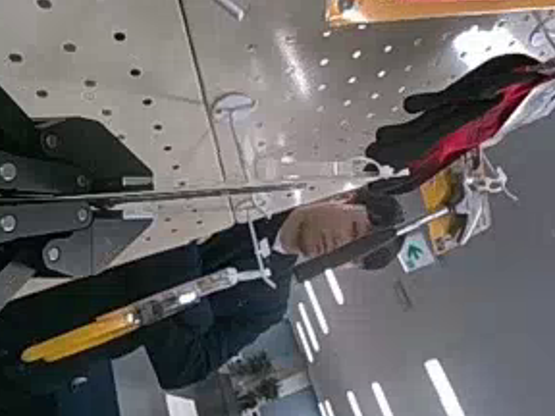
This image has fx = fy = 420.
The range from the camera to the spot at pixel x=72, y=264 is 11.5 cm.
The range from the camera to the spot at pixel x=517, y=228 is 182.2 cm.
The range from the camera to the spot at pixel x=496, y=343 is 209.2 cm.
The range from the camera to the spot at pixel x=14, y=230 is 9.3 cm.
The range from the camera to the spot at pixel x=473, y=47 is 37.4 cm.
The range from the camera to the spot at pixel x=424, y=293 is 285.1 cm.
